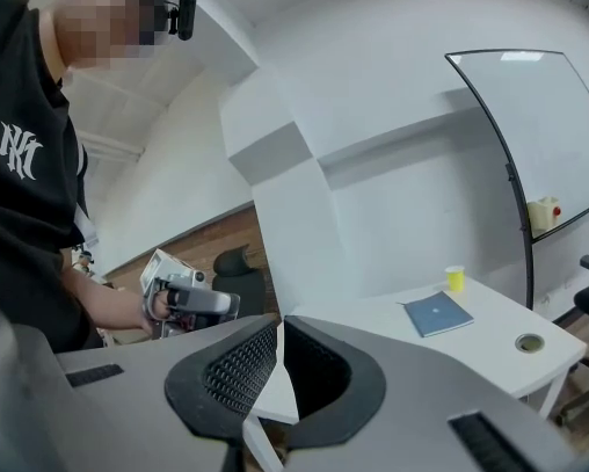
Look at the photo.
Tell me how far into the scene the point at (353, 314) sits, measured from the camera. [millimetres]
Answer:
627 millimetres.
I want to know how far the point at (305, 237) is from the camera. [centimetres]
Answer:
85.1 centimetres.
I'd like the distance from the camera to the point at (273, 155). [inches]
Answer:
32.3 inches.
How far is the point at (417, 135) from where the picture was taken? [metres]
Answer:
0.767 metres.
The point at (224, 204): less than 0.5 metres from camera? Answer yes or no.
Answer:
No.
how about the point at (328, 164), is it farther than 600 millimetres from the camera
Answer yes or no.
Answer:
Yes.
